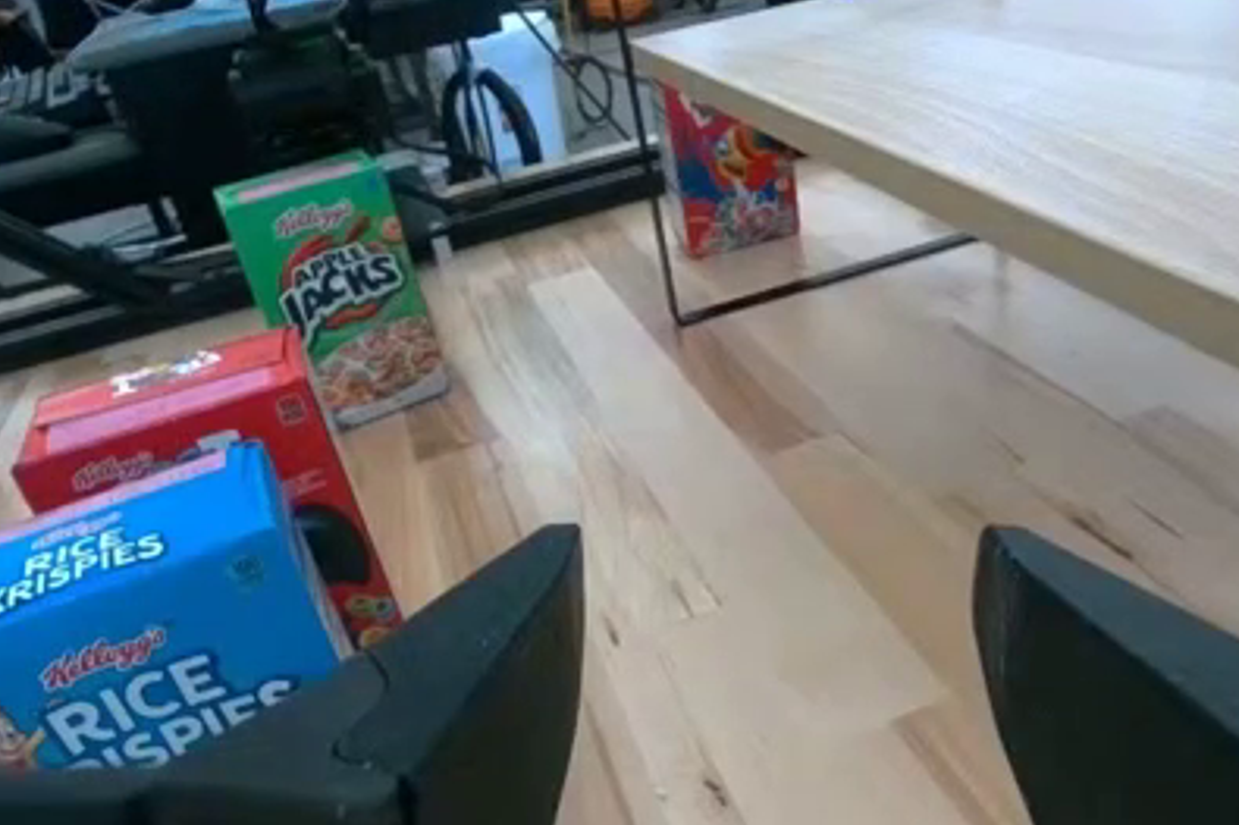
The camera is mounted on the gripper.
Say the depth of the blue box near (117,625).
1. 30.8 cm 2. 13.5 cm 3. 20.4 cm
3
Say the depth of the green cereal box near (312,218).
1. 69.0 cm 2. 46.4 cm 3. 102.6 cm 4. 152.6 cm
2
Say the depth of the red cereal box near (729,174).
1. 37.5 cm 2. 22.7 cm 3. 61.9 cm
3
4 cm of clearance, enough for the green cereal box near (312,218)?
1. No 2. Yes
1
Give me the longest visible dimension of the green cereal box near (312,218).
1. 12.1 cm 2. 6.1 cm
1
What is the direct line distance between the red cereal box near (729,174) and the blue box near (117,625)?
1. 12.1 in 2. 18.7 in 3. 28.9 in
2
